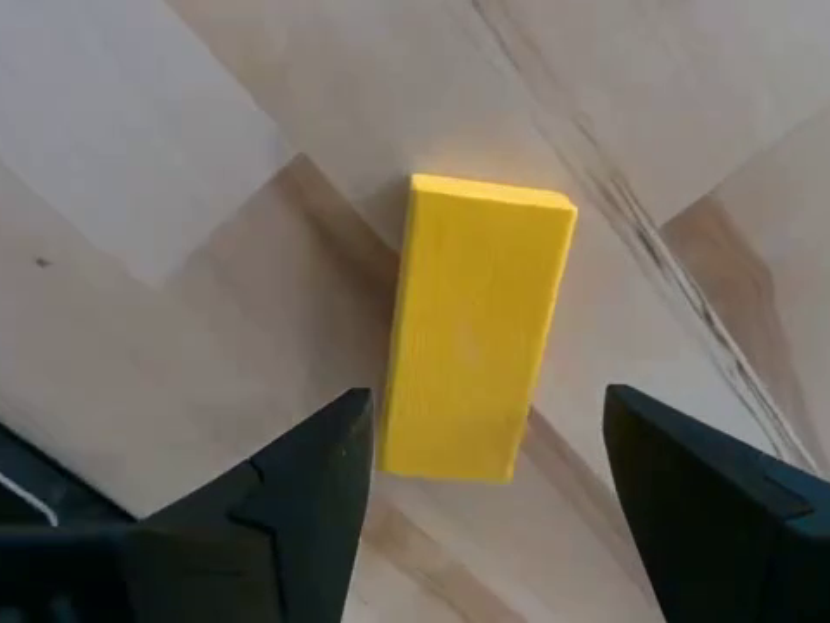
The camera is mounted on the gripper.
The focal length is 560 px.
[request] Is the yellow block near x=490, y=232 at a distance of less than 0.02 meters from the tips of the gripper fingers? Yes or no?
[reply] no
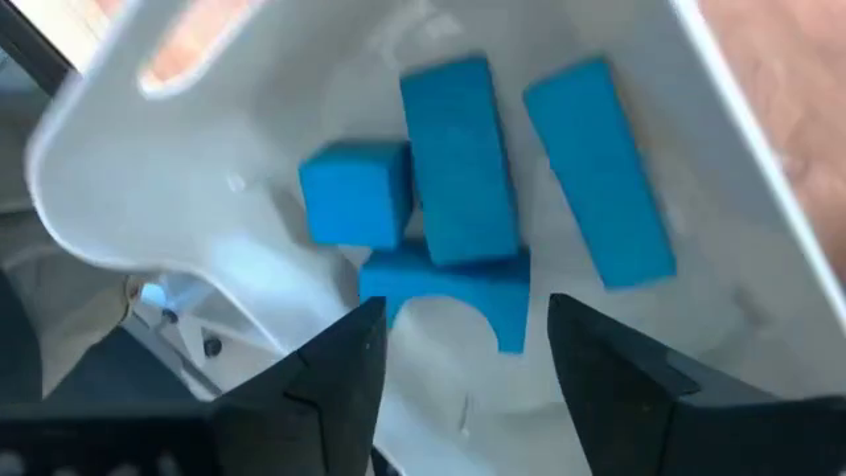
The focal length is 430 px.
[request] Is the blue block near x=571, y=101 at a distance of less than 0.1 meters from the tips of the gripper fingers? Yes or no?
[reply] yes
